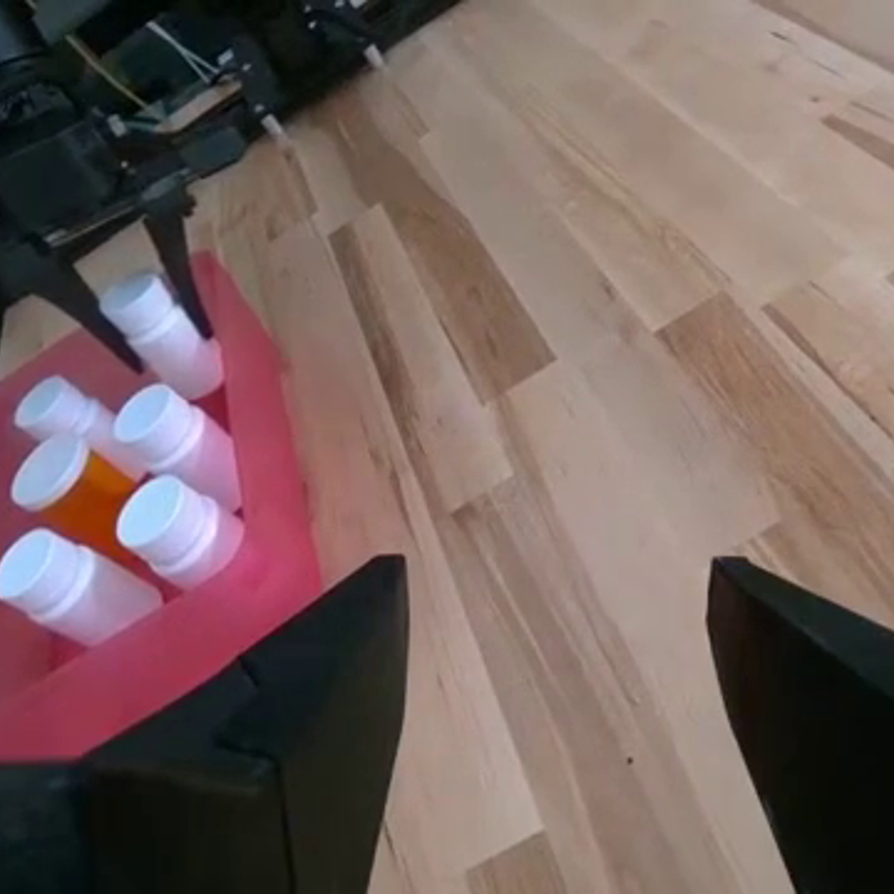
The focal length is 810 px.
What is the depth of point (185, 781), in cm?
4.6
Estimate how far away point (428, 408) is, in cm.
41.7
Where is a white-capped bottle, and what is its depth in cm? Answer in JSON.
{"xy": [58, 410], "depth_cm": 43.2}
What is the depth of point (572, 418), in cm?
37.1
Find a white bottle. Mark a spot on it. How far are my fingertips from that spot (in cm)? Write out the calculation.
Where the fingertips would meet: at (567, 585), depth ≈ 10.9 cm
White bottle: at (78, 594), depth ≈ 37.0 cm
Forward = object depth − fingertip depth = 37.0 − 10.9 = 26.1 cm
Right of the fingertips ≈ -19.9 cm
Down from the fingertips ≈ 4.9 cm
Total distance = √(forward² + right² + down²) = √(26.1² + (-19.9)² + 4.9²) = 33.2 cm
